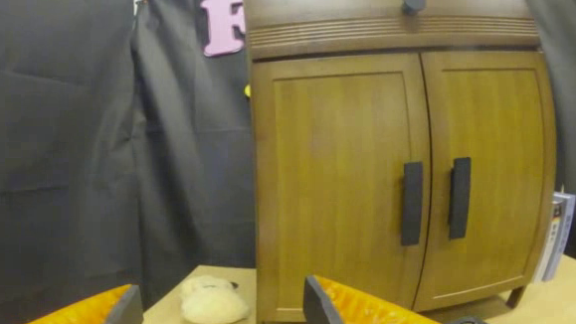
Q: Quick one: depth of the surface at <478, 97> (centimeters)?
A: Approx. 42.5 cm.
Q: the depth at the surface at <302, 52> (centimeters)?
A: Approx. 46.1 cm.
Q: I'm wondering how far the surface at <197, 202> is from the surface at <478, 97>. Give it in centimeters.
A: Approx. 94.1 cm.
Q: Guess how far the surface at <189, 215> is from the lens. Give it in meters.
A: Approx. 1.083 m.
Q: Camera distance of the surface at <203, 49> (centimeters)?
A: Approx. 111.9 cm.
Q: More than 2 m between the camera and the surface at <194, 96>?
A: No.
